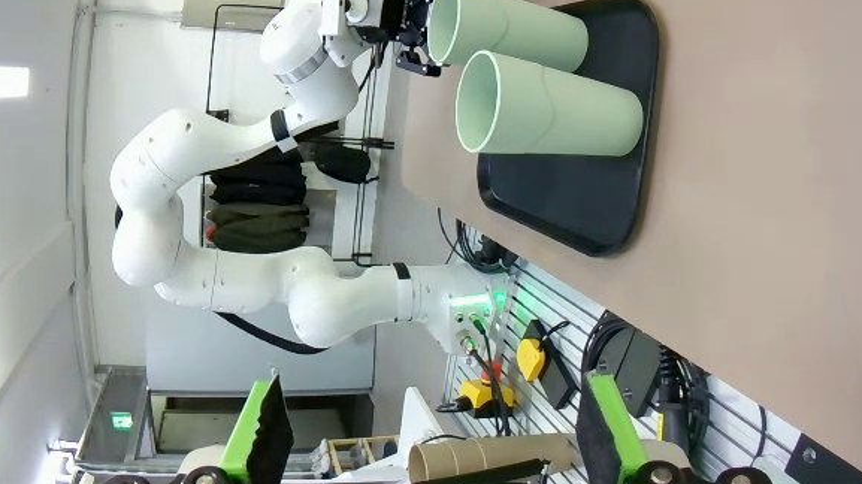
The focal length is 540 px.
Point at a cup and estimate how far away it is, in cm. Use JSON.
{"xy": [517, 105], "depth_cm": 41.4}
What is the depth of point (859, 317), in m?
0.261
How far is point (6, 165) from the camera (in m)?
2.665
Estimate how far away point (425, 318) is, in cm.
102.3
